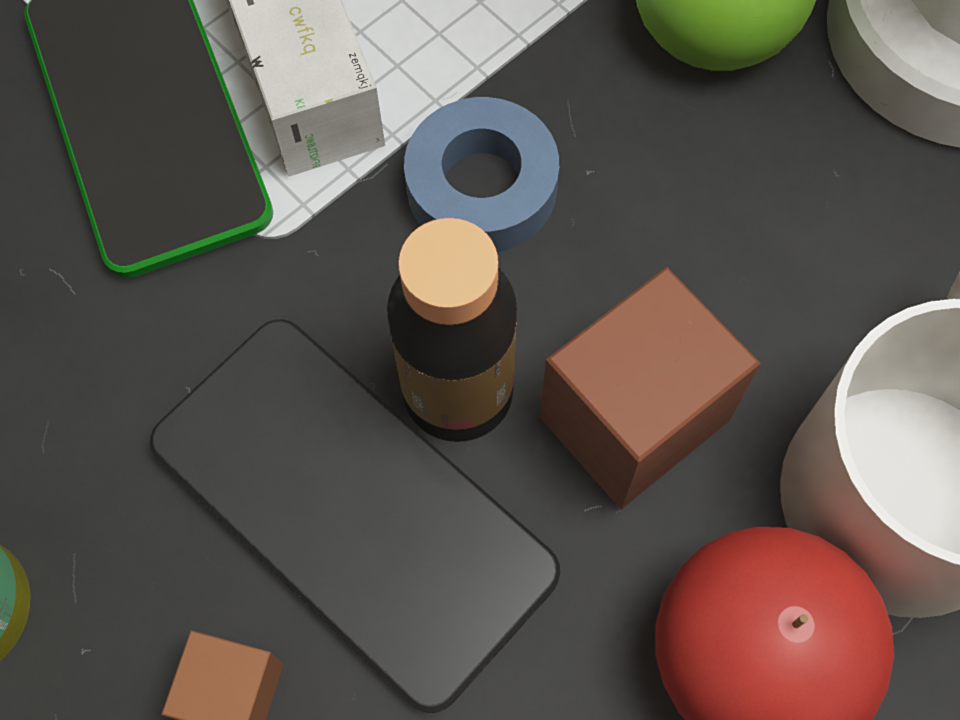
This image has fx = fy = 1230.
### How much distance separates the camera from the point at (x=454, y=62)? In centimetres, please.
About 52.9 cm

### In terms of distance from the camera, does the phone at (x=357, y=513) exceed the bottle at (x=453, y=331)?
Yes

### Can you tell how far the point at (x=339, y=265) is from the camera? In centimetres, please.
About 49.6 cm

